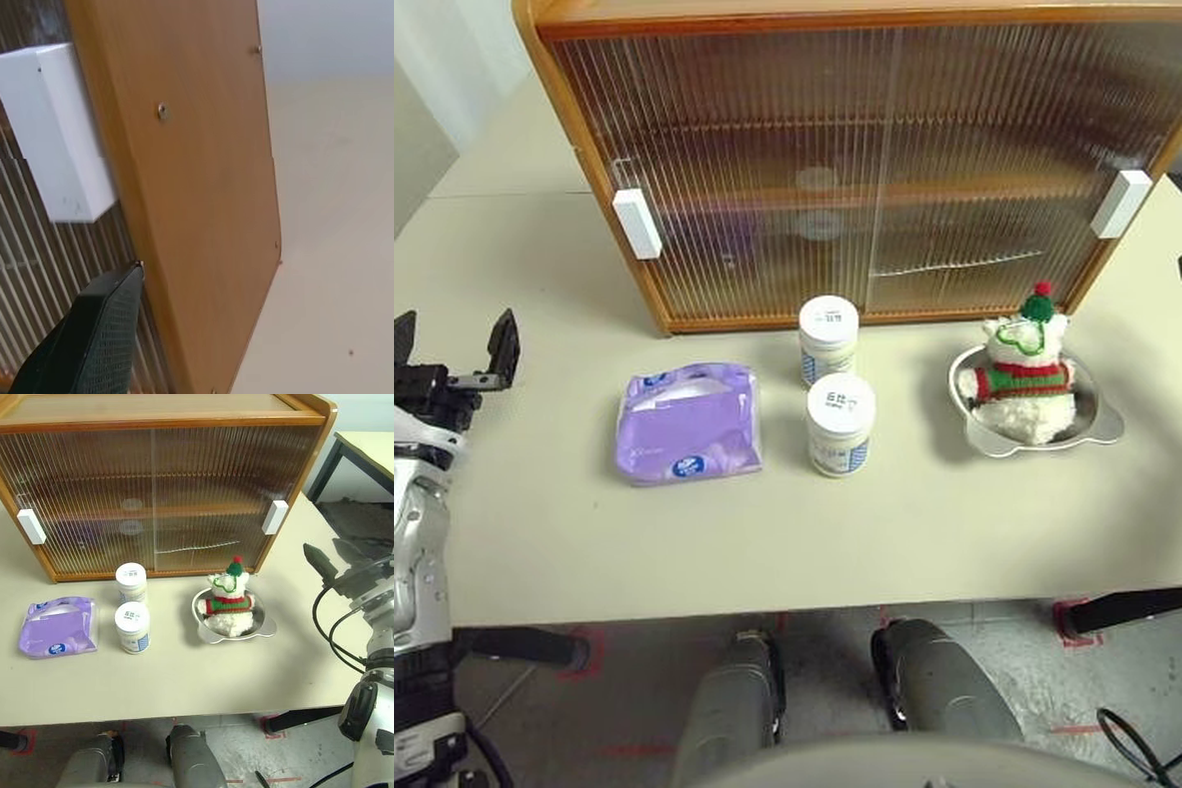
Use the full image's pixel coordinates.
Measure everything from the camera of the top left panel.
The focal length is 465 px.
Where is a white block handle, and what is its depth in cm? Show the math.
Pixel: (54, 134)
Opposite edges: (27, 47), (79, 222)
Size in the image = √((79 − 27)² + (222 − 47)²) = 183 px
Physical size ≈ 5.3 cm
Depth = focal length × physical size ÷ size in the image = 465 × 5.3 ÷ 183 = 13.5 cm
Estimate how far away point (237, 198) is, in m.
0.244
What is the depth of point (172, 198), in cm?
17.0
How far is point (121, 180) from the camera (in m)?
0.149
